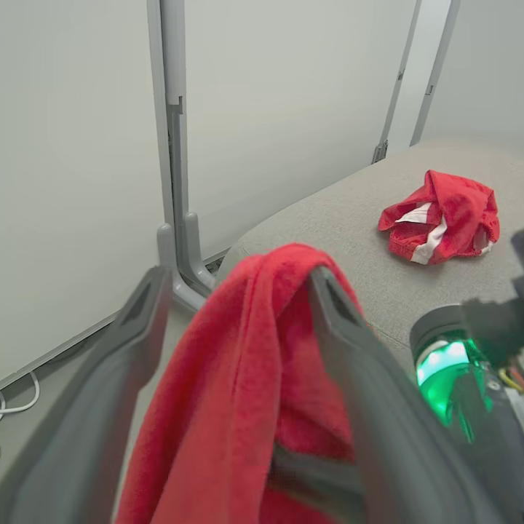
Prompt: Which side of the frame, left or right, holds the garment seen at 442,223?
Response: right

Prompt: Suppose a robot drags the garment seen at 442,223 a little to the right. Relative to the image, is that toward the centre or away from the centre?
Response: away from the centre

